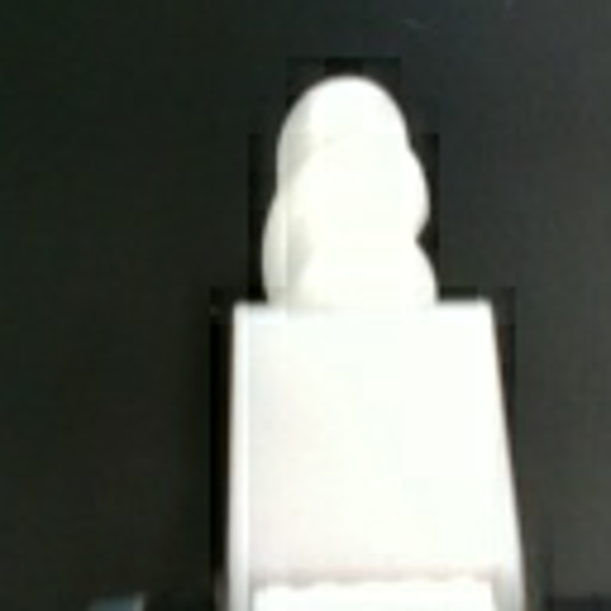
How far from the camera would you say point (x=479, y=279) is, in centimeters? A rough figure will do. -> 13 centimetres.
Is point (x=102, y=11) more distant from the camera than 8 centimetres? -> Yes.
How far does the camera sit from point (x=150, y=393), in centimeters? A rough figure will do. -> 12 centimetres.
I'd like the distance from the camera to point (x=393, y=403). Give it in centimeters. A rough figure will do. -> 8 centimetres.
Give me the range from the camera to point (x=35, y=312). Give it in centimeters. A rough figure will do. -> 13 centimetres.
How far from the camera would you say point (x=97, y=11) is, in centimeters? A rough figure will do. -> 15 centimetres.
I need the actual distance from point (x=102, y=11) to point (x=150, y=393), not the on-screen one. Give it in centimeters. A rough figure will do. -> 5 centimetres.
I want to know how far point (x=393, y=403) is from point (x=479, y=279). Give it in centimeters. A rough figure will do. -> 5 centimetres.
